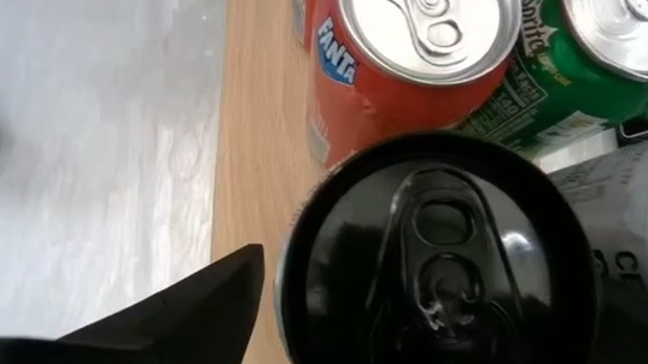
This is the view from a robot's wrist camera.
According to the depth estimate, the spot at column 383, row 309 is 7.8 cm from the camera.
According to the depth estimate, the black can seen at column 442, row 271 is 7.7 cm from the camera.
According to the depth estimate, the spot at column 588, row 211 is 10.3 cm from the camera.
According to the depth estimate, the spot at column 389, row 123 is 12.7 cm from the camera.
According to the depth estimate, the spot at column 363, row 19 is 11.1 cm from the camera.
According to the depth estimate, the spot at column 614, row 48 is 11.4 cm from the camera.
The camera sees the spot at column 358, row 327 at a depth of 7.8 cm.
